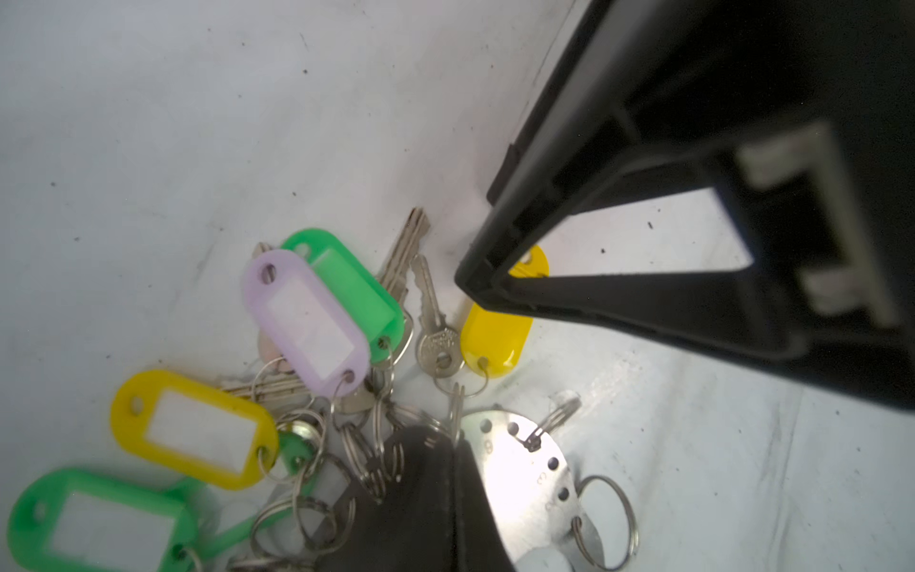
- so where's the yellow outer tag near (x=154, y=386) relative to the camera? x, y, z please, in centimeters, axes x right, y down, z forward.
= (-8.4, 2.9, 9.0)
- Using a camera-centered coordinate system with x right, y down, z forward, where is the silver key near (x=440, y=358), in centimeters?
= (-0.4, 2.6, 10.9)
